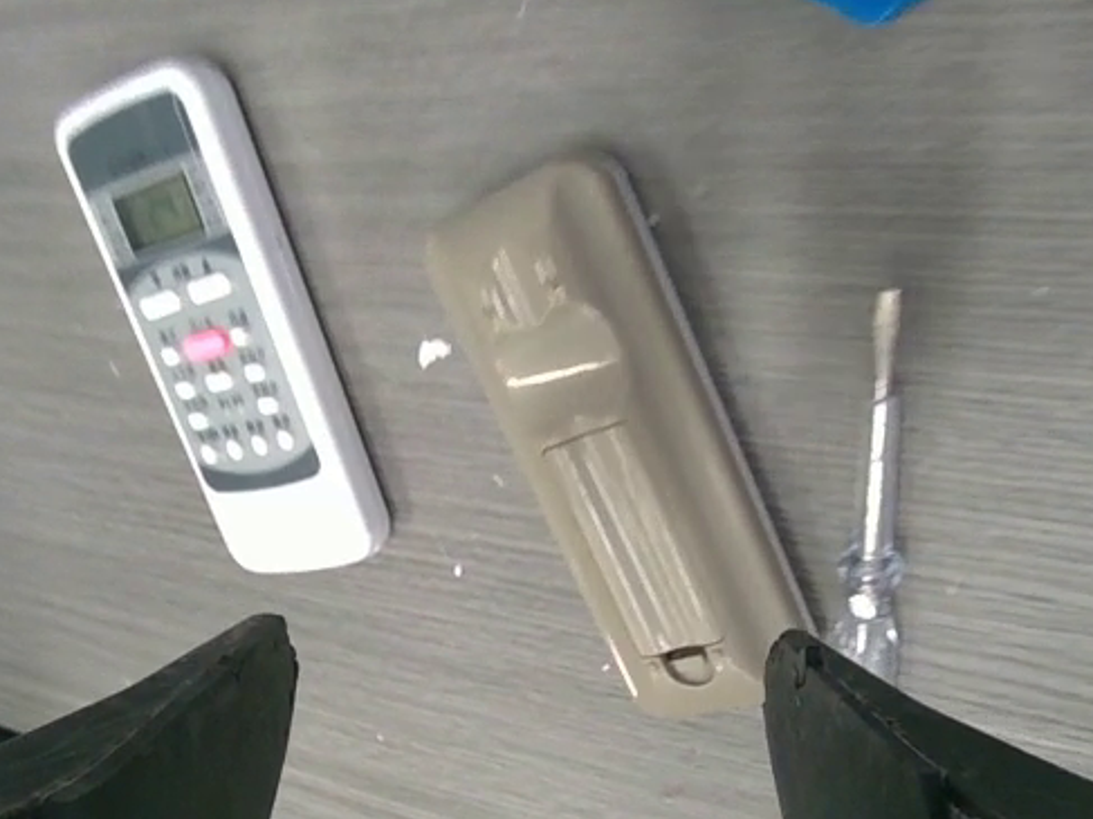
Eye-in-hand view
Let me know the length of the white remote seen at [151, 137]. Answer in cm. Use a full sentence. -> Along its longest axis, the white remote seen at [151, 137] measures 13.3 cm.
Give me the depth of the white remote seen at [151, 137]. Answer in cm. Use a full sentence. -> The white remote seen at [151, 137] sits 23.6 cm from the camera.
